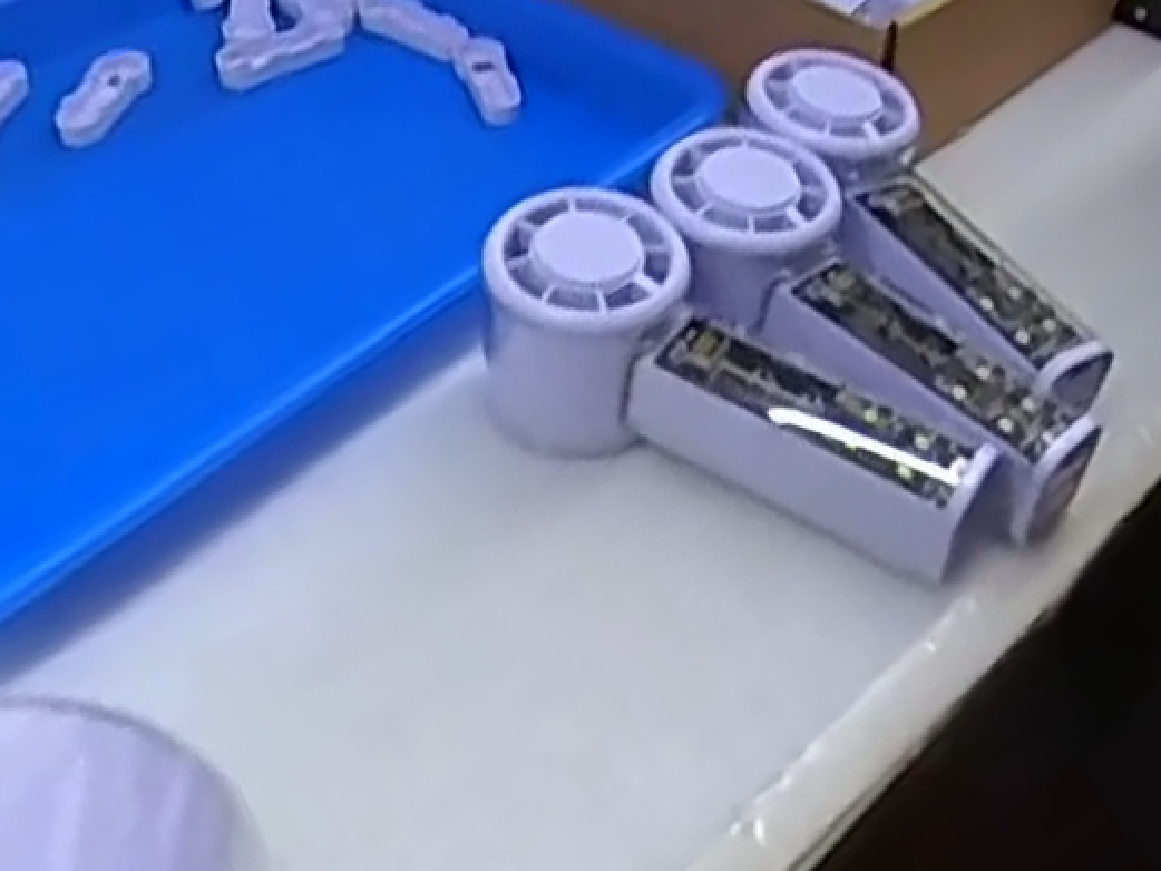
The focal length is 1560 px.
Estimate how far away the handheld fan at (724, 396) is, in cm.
44.4
